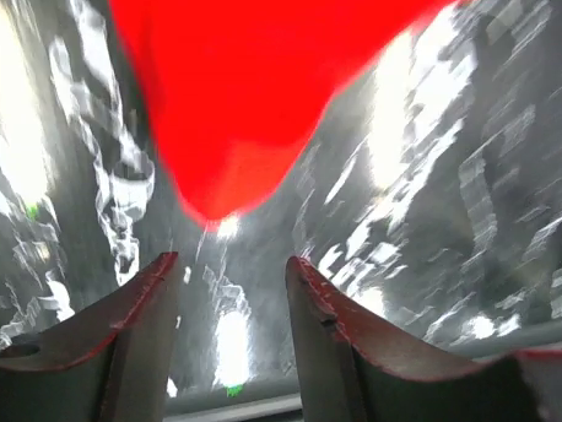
excess range of the spot at 444,243 relative to the spot at 303,355:
164 millimetres
true distance the spot at 172,77 to the spot at 303,355:
129 millimetres
camera distance difference the spot at 527,314 vs the spot at 172,77:
140 millimetres
nearer of the spot at 82,188 and the spot at 383,337:
The spot at 383,337
the spot at 422,237 depth:
282 millimetres
